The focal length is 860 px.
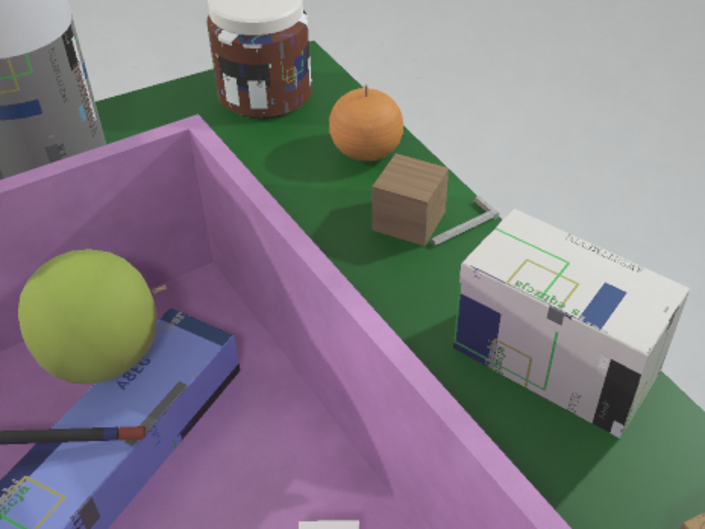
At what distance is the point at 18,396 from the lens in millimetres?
555

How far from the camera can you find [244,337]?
0.584 metres

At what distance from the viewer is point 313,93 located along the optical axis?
2.605 feet

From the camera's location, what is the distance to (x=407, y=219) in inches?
25.06

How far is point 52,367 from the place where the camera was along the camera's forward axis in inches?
18.83

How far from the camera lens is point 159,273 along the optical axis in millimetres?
614

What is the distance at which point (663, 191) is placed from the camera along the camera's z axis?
2059mm

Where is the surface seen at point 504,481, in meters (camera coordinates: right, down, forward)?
(0.065, 0.093, 0.368)

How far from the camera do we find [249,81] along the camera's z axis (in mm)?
733

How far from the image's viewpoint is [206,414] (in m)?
0.540
